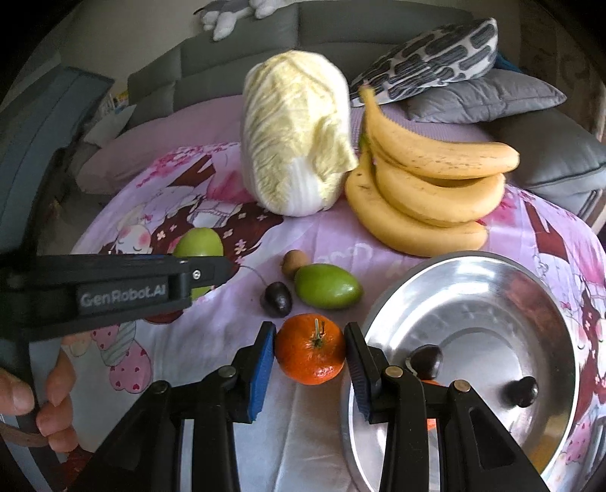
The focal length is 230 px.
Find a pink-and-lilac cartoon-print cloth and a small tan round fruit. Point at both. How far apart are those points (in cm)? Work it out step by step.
Pink-and-lilac cartoon-print cloth: at (291, 450), depth ≈ 13.0 cm
Small tan round fruit: at (295, 258), depth ≈ 20.9 cm
Gap across the image ≈ 14.1 cm
Depth gap = 20.9 - 13.0 = 7.9 cm
Total distance = √(gap across the image² + depth gap²) = √(14.1² + 7.9²) = 16.2 cm
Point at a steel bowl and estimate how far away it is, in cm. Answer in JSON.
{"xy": [497, 325], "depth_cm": 16.0}
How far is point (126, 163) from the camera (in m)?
0.688
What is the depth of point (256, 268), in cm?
23.1
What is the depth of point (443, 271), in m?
0.174
